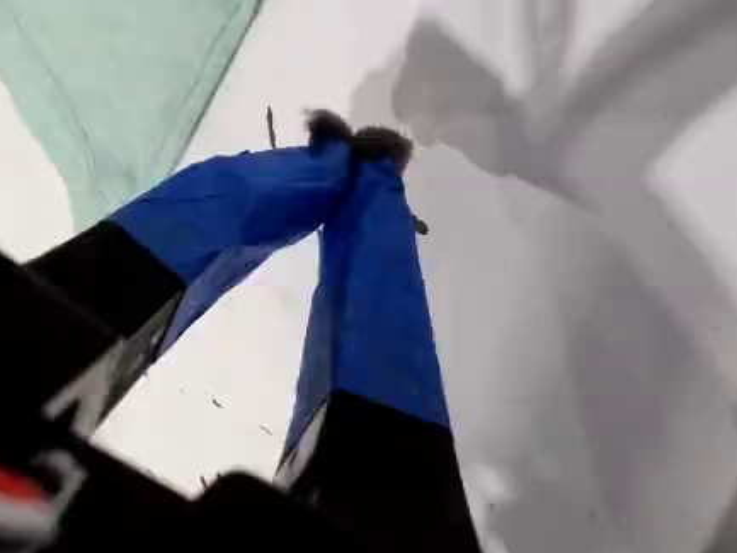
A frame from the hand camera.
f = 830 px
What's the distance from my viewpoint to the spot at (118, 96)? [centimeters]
about 25.6 cm

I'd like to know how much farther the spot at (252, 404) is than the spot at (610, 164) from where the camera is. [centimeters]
about 8.9 cm

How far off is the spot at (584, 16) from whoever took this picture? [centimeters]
about 15.6 cm

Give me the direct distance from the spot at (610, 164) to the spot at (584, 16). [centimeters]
about 2.8 cm

